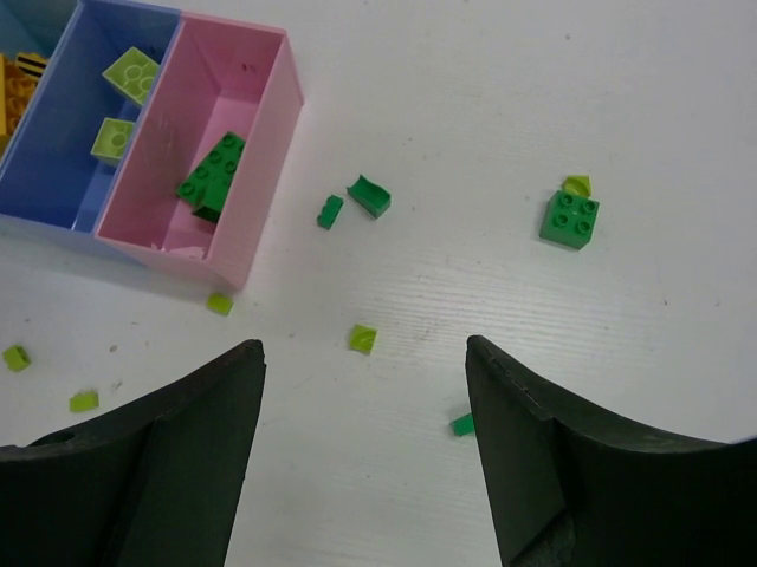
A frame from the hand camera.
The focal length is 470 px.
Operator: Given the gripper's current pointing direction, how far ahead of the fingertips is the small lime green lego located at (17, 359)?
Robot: The small lime green lego located at (17, 359) is 0.091 m ahead.
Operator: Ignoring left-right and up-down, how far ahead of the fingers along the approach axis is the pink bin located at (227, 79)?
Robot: I'd say 0.278 m.
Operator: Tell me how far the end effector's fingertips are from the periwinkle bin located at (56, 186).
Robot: Approximately 0.305 m.
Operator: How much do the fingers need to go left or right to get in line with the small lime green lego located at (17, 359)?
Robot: I'd say 0.252 m to the left.
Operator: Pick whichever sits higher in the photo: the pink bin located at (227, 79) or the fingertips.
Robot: The pink bin located at (227, 79) is higher in the photo.
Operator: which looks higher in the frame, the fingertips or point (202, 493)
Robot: The fingertips are higher in the frame.
